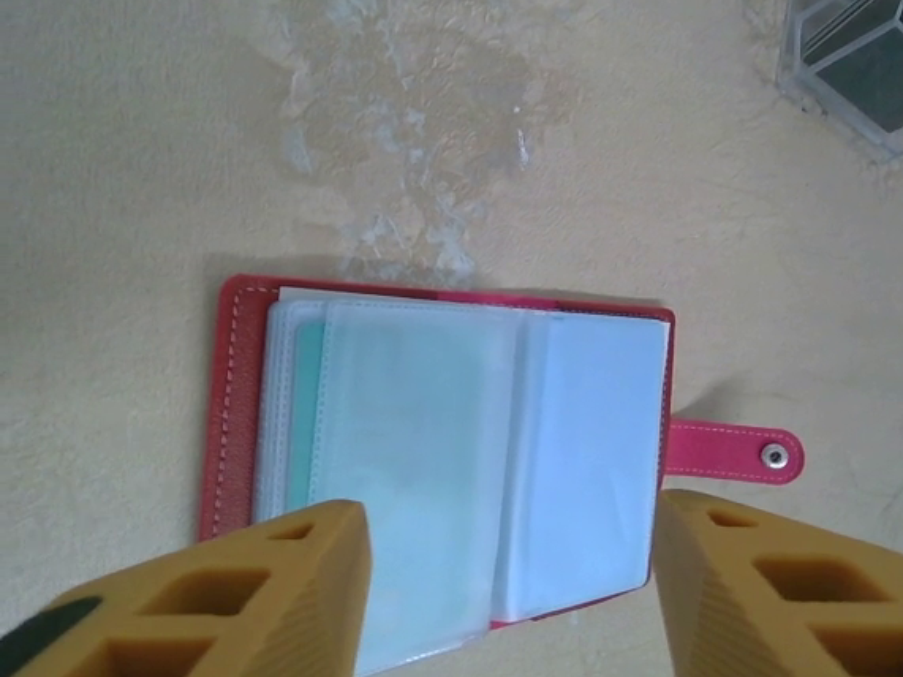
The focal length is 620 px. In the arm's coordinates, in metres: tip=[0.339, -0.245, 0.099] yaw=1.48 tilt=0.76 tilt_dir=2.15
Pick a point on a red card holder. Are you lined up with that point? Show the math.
Red card holder: pixel (725, 451)
Where the gripper would land if lowered straight down: (335, 435)
Gap right in the image ≈ 0.153 m
Gap up in the image ≈ -0.026 m
Image right, in the arm's axes = (cos(yaw), sin(yaw)) = (cos(1.48), sin(1.48)) = (0.091, 0.996)
Image up, in the arm's axes = (-sin(yaw), cos(yaw)) = (-0.996, 0.091)
Move = gap right × image right + gap up × image up = 0.153 × (0.091, 0.996) + (-0.026) × (-0.996, 0.091) = (0.040, 0.150) m
New position = tip + move = (0.339, -0.245) + (0.040, 0.150) = (0.379, -0.095) m
Length of the move = √(0.040² + 0.150²) = 0.155 m
Lined up (within 0.02 m)? 0.155 ≥ 0.02, so no
